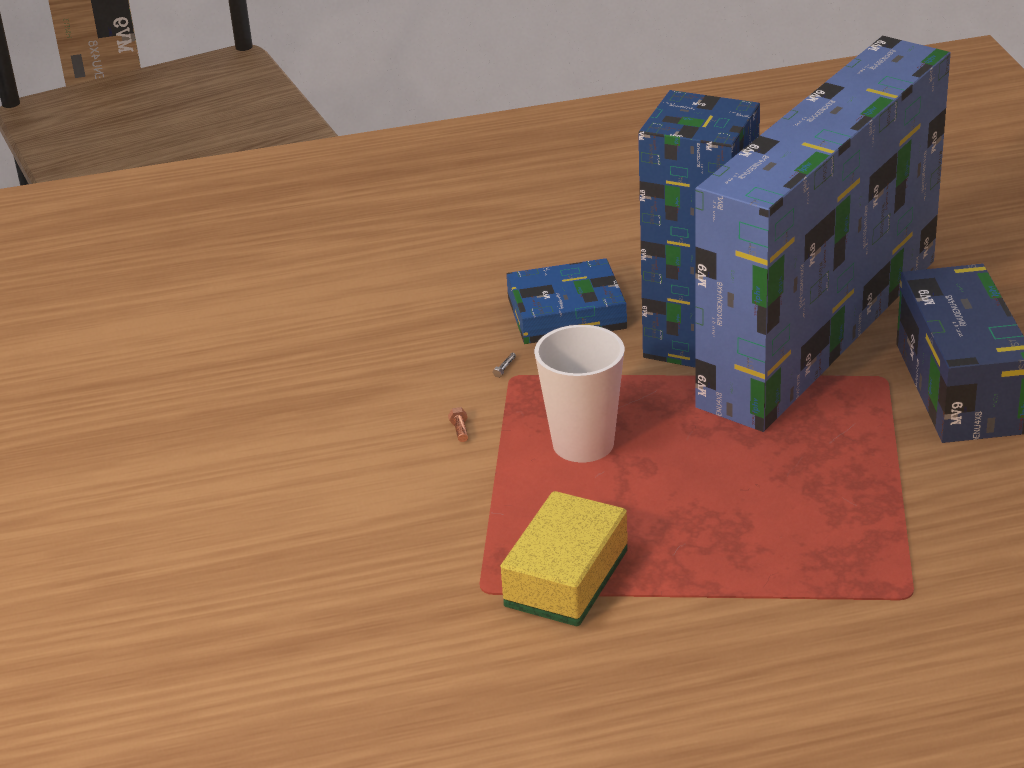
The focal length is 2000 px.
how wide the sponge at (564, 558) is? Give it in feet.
roughly 0.2 feet
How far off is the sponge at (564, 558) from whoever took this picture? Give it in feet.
I'd say 4.4 feet.
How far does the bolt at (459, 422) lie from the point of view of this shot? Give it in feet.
Around 5.0 feet.
